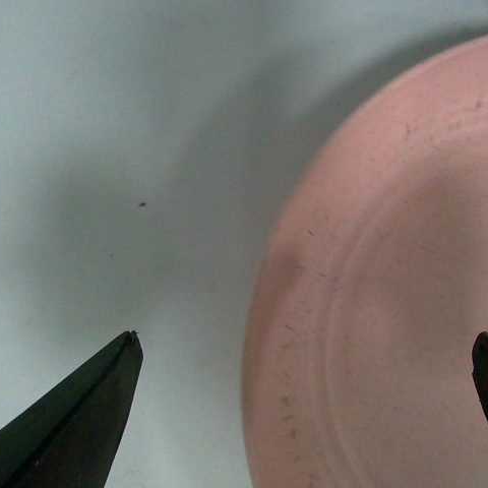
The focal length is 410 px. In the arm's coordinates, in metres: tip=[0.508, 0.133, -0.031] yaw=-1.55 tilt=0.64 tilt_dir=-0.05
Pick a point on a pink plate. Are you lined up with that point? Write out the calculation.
Pink plate: at (431, 229)
Spot straight below the gripper: (283, 327)
Gap right in the image ≈ 0.053 m
Gap up in the image ≈ 0.034 m
Image right, in the arm's axes = (cos(yaw), sin(yaw)) = (cos(-1.55), sin(-1.55)) = (0.021, -1.000)
Image up, in the arm's axes = (-sin(yaw), cos(yaw)) = (1.000, 0.021)
Move = gap right × image right + gap up × image up = 0.053 × (0.021, -1.000) + 0.034 × (1.000, 0.021) = (0.035, -0.052) m
Goal = tip + move = (0.508, 0.133) + (0.035, -0.052) = (0.543, 0.081) m
Distance to move = √(0.035² + (-0.052)²) = 0.063 m
Lined up (within 0.02 m)? 0.063 ≥ 0.02, so no
